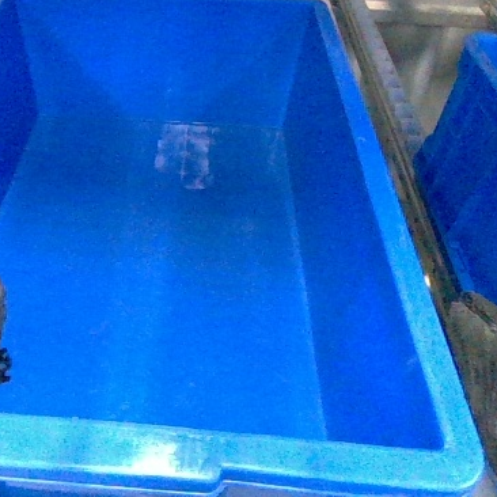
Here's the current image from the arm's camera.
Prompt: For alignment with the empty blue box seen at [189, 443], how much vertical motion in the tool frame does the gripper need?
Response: 13.1 centimeters down.

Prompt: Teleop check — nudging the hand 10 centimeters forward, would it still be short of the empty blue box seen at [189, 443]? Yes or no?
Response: No.

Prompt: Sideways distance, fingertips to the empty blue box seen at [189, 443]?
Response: 0.3 centimeters left.

